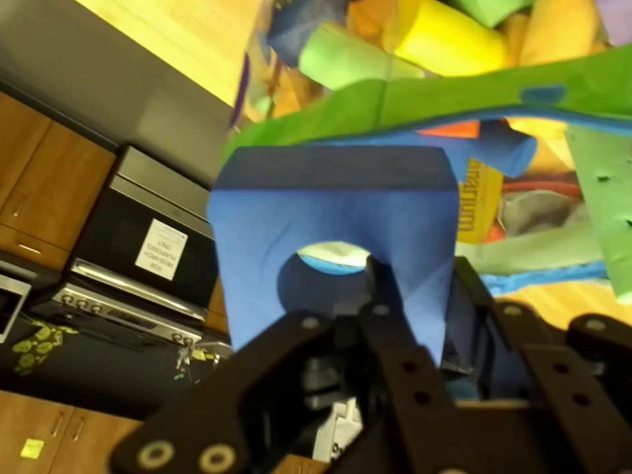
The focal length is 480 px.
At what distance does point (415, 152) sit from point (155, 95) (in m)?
2.346

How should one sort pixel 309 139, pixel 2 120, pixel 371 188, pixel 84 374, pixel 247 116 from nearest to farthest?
pixel 371 188 < pixel 309 139 < pixel 247 116 < pixel 2 120 < pixel 84 374

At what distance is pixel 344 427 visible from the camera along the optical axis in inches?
142.78

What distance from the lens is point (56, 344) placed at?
2694 mm

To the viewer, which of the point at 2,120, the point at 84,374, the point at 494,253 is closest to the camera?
the point at 494,253

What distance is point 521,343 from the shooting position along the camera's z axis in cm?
10.7

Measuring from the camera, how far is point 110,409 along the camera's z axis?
280.4 centimetres

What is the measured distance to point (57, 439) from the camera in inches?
100.28

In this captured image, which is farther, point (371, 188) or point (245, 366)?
point (371, 188)

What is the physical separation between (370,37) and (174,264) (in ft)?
8.066

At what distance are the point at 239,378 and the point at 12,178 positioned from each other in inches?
104.02

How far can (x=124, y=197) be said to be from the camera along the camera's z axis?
2533 millimetres

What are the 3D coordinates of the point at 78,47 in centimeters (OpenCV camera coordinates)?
(-101.2, -81.0, 210.2)

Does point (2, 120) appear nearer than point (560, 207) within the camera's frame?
No

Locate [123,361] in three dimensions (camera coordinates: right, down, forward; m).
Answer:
(-1.134, 0.733, 2.893)

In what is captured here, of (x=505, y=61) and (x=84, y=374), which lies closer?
(x=505, y=61)

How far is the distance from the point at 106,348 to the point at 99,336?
9.3 cm

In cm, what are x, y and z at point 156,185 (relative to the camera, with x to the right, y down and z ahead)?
(-86.9, -28.2, 266.9)

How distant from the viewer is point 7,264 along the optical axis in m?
2.228

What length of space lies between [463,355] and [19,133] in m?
2.738

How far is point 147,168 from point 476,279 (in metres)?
2.718

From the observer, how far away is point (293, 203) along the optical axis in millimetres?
145

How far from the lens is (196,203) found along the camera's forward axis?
2.796m
